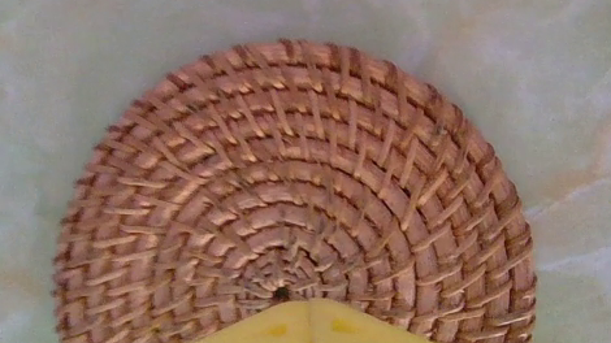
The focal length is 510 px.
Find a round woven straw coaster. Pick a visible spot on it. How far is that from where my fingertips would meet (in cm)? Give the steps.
Where the fingertips would meet: pixel (309, 325), depth ≈ 9.3 cm
Round woven straw coaster: pixel (286, 170), depth ≈ 11.1 cm
Forward = object depth − fingertip depth = 11.1 − 9.3 = 1.8 cm
Right of the fingertips ≈ -0.5 cm
Down from the fingertips ≈ -2.7 cm
Total distance = √(forward² + right² + down²) = √(1.8² + (-0.5)² + (-2.7)²) = 3.3 cm
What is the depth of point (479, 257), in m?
0.108
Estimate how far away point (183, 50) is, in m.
0.116
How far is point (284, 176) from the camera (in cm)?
11.1
